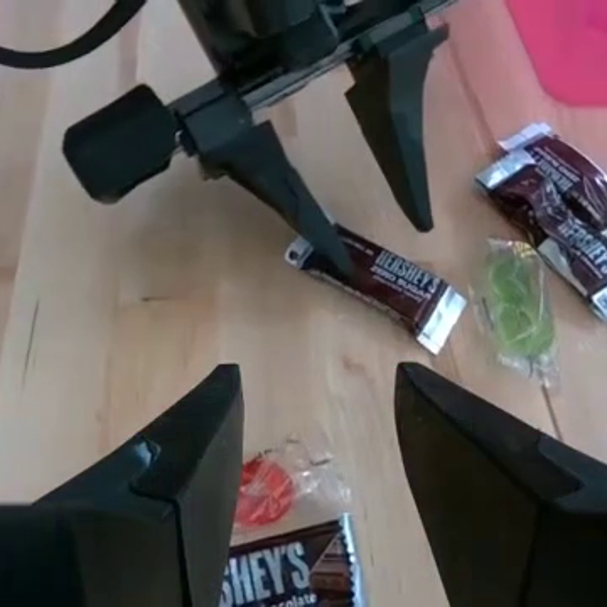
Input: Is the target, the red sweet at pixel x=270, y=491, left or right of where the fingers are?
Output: Left
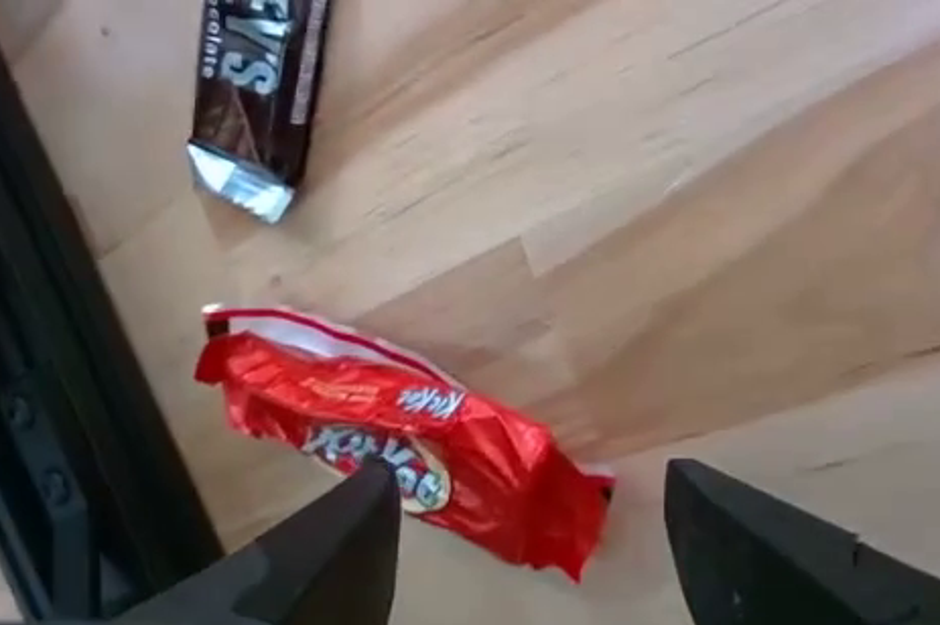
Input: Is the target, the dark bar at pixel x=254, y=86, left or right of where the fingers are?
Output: Left
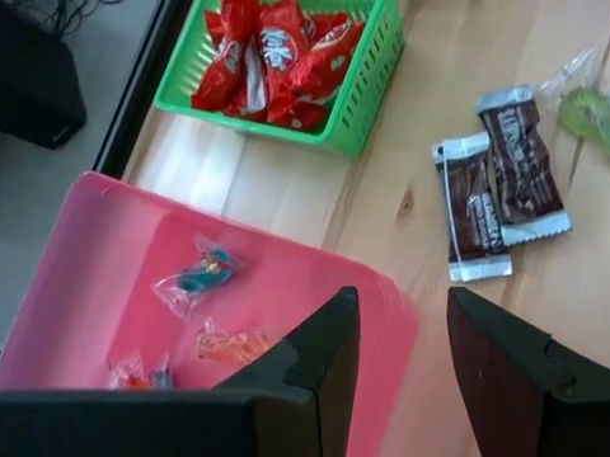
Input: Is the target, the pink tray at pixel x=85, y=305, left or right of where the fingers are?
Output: Left
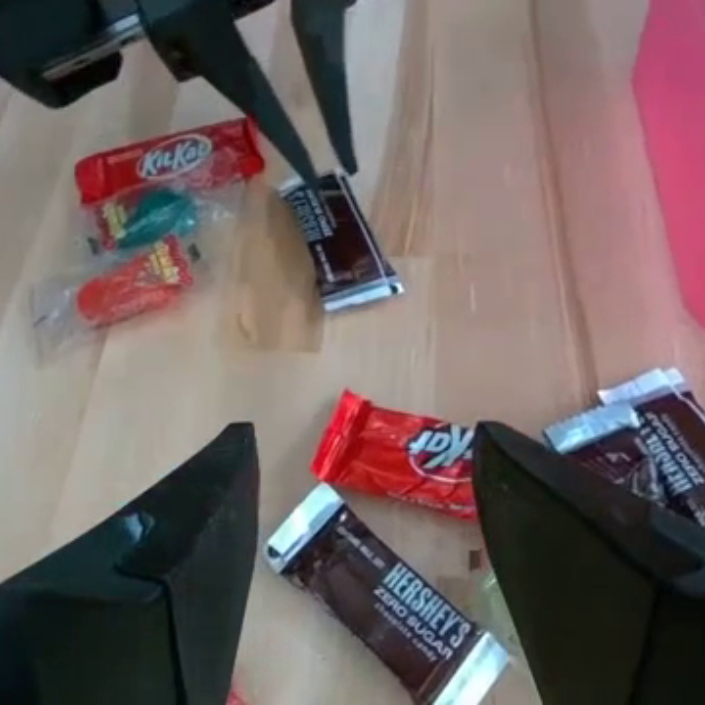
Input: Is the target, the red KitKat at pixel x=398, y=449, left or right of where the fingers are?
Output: Right
